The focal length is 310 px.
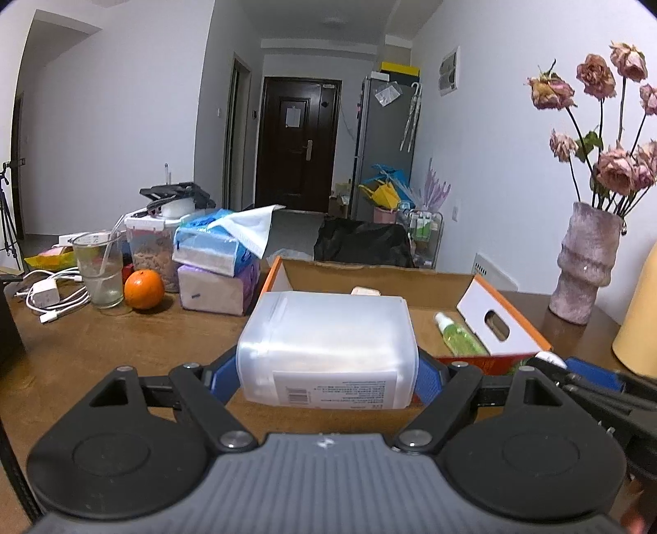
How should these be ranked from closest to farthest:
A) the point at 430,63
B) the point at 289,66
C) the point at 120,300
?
the point at 120,300
the point at 430,63
the point at 289,66

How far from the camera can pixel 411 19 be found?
227.5cm

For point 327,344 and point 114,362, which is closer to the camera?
point 327,344

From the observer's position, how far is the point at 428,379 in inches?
4.46

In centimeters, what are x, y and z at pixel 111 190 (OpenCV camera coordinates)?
(-210.6, -81.3, 237.1)

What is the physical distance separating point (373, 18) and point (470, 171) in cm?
263.7

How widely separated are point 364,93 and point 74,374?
3.034 meters

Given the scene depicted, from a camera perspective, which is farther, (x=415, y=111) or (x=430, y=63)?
(x=415, y=111)

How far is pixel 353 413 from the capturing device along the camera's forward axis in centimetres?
27.8

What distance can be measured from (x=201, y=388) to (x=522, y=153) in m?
1.432

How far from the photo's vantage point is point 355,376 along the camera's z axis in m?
0.118

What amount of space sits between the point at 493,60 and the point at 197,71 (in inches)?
89.17

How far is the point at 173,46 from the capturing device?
1.912 metres

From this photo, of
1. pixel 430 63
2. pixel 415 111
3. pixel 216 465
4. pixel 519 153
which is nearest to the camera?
pixel 216 465

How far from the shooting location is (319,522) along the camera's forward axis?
0.037 meters

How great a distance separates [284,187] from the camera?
4.580m

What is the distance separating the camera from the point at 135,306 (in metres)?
0.385

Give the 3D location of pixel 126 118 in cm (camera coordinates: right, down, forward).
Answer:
(-186.7, -144.6, 212.8)

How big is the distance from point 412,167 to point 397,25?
1.737 meters

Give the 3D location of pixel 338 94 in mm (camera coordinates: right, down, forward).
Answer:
(158, -2670, 4020)

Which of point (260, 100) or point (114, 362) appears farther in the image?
point (260, 100)

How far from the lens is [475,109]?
146.7 cm

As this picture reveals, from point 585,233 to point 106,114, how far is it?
135.20 inches
